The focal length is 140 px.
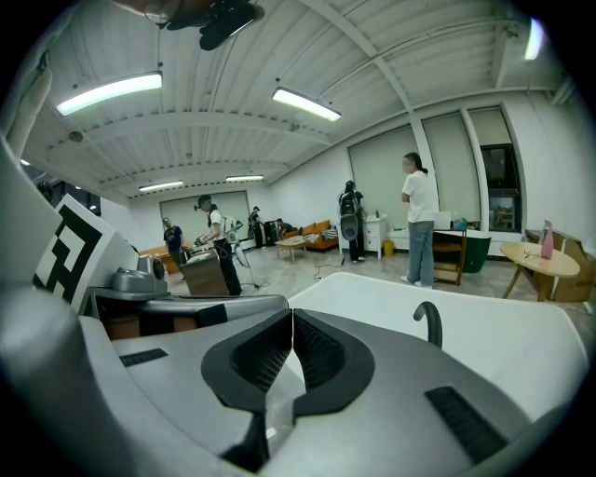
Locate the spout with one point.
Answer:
(435, 322)

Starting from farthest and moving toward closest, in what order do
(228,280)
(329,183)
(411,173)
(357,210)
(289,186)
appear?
1. (289,186)
2. (329,183)
3. (357,210)
4. (228,280)
5. (411,173)

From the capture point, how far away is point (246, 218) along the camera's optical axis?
5.140 m

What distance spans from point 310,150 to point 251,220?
2992mm

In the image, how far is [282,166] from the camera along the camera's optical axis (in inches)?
164.44

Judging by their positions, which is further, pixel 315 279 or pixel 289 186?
pixel 289 186

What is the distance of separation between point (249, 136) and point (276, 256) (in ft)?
9.676

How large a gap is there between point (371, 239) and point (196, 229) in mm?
5271

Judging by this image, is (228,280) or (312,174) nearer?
(228,280)

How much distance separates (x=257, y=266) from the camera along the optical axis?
3219 mm

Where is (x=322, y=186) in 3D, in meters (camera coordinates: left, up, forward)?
(-0.729, 1.455, 3.769)

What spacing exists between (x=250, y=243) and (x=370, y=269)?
4.195 metres

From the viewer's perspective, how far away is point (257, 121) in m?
1.882

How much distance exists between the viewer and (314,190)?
158.09 inches

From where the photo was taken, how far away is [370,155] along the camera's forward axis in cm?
265.2

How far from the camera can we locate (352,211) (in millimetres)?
2329

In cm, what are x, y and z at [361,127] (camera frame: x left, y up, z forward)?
(-134.0, 229.7, 229.6)

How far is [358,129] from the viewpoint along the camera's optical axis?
2362mm
